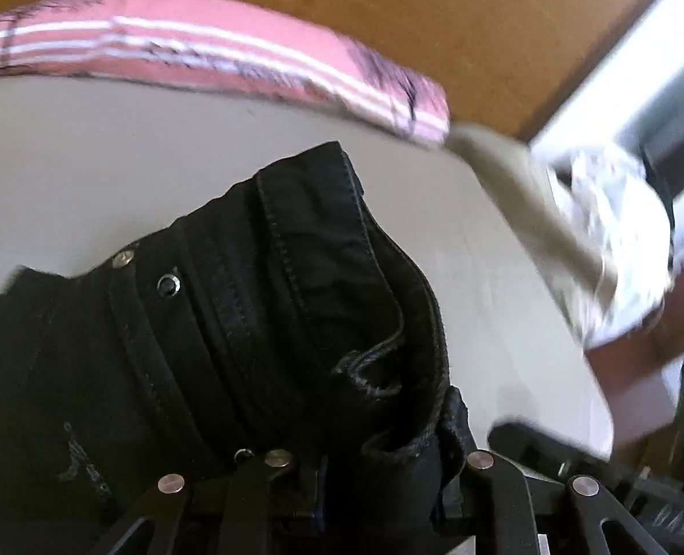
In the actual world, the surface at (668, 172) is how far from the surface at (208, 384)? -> about 158 cm
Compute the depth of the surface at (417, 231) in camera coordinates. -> about 39 cm
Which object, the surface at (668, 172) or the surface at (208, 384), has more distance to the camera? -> the surface at (668, 172)
